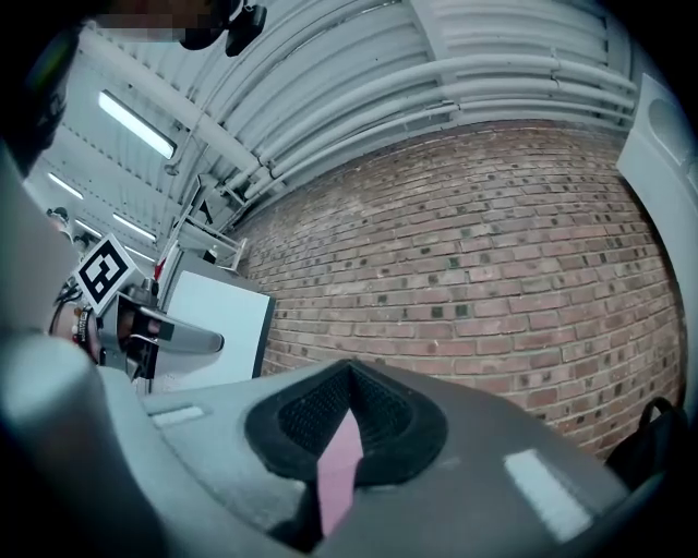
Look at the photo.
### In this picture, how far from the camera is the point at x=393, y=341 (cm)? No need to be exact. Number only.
55

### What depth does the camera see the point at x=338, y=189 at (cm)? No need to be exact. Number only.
107

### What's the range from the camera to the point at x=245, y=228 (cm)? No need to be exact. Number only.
178

